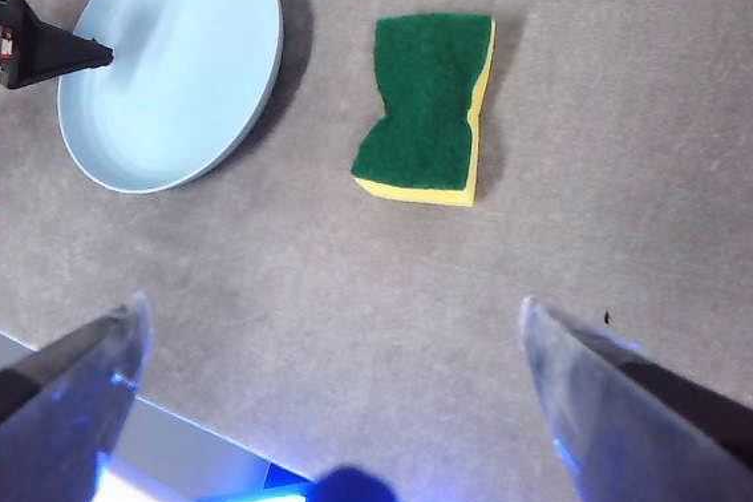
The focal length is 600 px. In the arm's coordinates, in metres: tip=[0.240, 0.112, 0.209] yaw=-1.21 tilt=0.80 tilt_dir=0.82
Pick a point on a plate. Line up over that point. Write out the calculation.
Plate: pixel (170, 56)
Going straight down, the gripper lands at: (496, 367)
Error right in the picture ≈ -0.223 m
Error up in the picture ≈ 0.227 m
Picture right, in the arm's axes = (cos(yaw), sin(yaw)) = (cos(-1.21), sin(-1.21)) = (0.353, -0.936)
Picture up, in the arm's axes = (-sin(yaw), cos(yaw)) = (0.936, 0.353)
Move = error right × picture right + error up × picture up = -0.223 × (0.353, -0.936) + 0.227 × (0.936, 0.353) = (0.134, 0.289) m
Target = tip + move = (0.240, 0.112) + (0.134, 0.289) = (0.374, 0.401) m
Distance to move = √(0.134² + 0.289²) = 0.319 m
Lined up already (within 0.02 m)? 0.319 ≥ 0.02, so no
